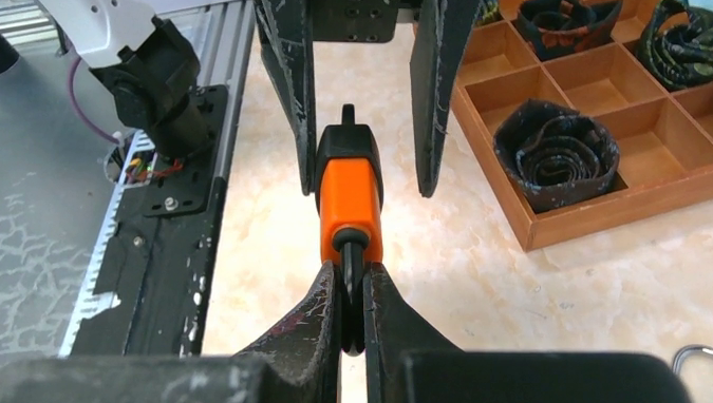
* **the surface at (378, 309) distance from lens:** 10.0 cm
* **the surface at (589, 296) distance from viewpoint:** 36.2 cm
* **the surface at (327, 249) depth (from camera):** 13.6 cm
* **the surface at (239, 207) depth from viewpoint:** 48.8 cm
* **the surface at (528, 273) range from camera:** 38.3 cm
